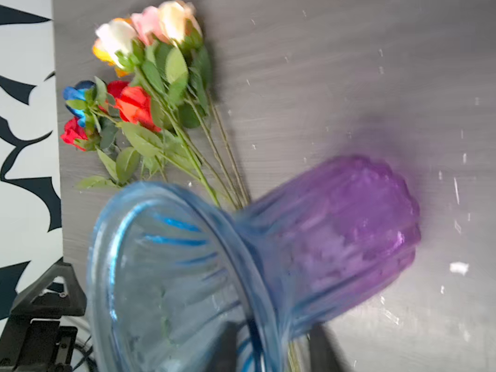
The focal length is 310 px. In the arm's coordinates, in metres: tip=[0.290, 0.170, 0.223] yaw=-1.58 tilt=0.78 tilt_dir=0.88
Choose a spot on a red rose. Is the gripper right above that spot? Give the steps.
Red rose: at (131, 99)
Where the gripper would land: (272, 337)
Gap right in the image ≈ -0.342 m
Gap up in the image ≈ 0.121 m
Image right, in the arm's axes = (cos(yaw), sin(yaw)) = (cos(-1.58), sin(-1.58)) = (-0.009, -1.000)
Image up, in the arm's axes = (-sin(yaw), cos(yaw)) = (1.000, -0.009)
Move = gap right · image right + gap up · image up = -0.342 · (-0.009, -1.000) + 0.121 · (1.000, -0.009) = (0.124, 0.341) m
New position = tip + move = (0.290, 0.170) + (0.124, 0.341) = (0.414, 0.511) m
Distance to move = √(0.124² + 0.341²) = 0.363 m
Lined up (within 0.02 m)? 0.363 ≥ 0.02, so no
